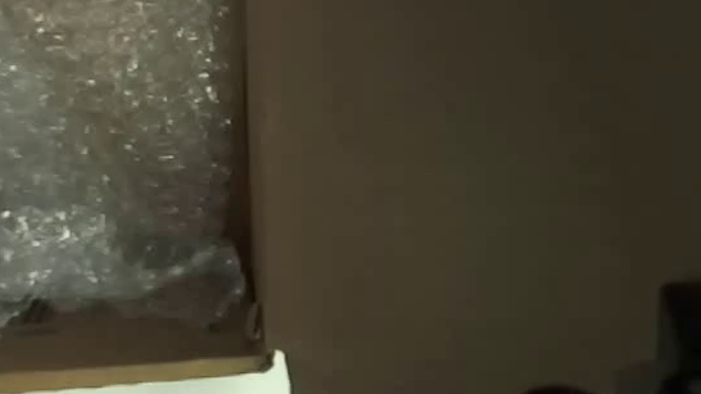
How far from the camera would you say the spot at (8,102) is (mm)?

Roughly 372 millimetres

How far does the spot at (72,208) lie from the point of view of this shot (mm)?

Roughly 378 millimetres

Given 700 millimetres, is the spot at (64,288) nearer the camera than that?

Yep

Guess how far the spot at (198,93) is from the lens. Give it in mm.

Roughly 384 millimetres

Quick one: depth of the spot at (218,136) (mm)?

Roughly 387 millimetres

